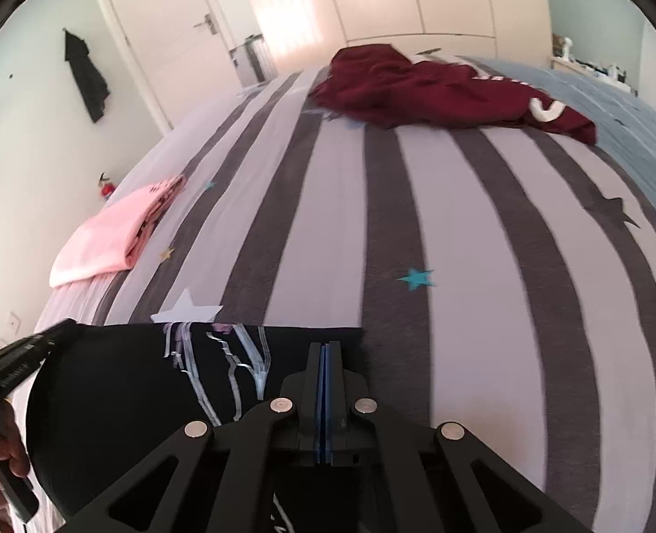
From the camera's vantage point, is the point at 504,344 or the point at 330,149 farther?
the point at 330,149

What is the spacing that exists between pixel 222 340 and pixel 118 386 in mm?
91

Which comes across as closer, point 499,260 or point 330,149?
point 499,260

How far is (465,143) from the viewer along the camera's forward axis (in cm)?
24.1

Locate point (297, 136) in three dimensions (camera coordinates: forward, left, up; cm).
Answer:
(34.1, 4.0, 17.4)

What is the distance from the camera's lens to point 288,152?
0.32 metres

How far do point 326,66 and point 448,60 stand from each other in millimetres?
345

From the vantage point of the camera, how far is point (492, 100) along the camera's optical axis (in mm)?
243

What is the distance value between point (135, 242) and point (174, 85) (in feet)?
7.06

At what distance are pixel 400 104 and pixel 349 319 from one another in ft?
0.87

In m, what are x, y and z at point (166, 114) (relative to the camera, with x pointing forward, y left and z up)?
(1.773, 1.340, 1.288)

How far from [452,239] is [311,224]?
0.343 ft

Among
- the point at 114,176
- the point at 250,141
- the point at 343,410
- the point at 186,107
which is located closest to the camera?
the point at 343,410

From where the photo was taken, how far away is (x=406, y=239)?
0.18 metres

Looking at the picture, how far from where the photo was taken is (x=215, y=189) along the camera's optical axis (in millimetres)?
303

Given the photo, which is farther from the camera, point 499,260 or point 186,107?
point 186,107

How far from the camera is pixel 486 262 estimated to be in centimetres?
15.0

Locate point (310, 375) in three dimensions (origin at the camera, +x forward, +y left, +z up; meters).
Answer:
(0.088, 0.006, -0.037)

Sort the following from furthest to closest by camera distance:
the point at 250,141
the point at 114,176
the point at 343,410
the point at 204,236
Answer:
the point at 114,176
the point at 250,141
the point at 204,236
the point at 343,410

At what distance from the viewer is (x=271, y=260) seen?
0.645 feet

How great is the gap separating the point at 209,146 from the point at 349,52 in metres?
0.29

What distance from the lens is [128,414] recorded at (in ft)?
0.39

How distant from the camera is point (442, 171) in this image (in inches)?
8.57
